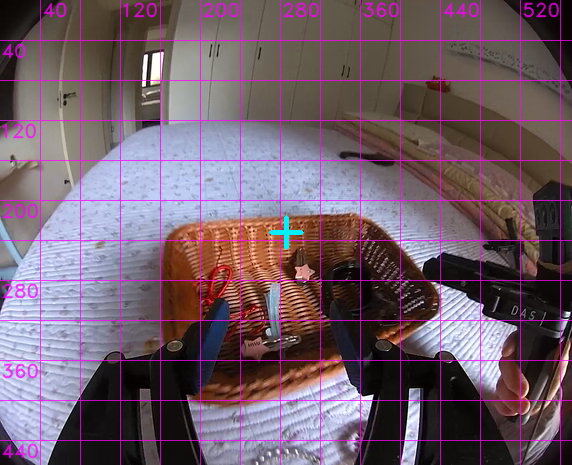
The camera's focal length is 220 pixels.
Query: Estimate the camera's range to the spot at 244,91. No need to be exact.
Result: 1568 mm
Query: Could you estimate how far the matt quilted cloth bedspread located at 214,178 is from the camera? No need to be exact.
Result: 481 mm
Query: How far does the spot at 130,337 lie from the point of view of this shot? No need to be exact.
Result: 180 mm
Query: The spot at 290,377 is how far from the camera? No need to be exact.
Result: 131 mm
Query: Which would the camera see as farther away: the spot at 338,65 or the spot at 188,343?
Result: the spot at 338,65
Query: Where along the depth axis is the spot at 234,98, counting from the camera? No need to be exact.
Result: 1589 mm
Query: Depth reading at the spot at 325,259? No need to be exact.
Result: 314 mm
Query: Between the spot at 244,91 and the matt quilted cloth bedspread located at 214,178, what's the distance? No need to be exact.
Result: 1616 mm
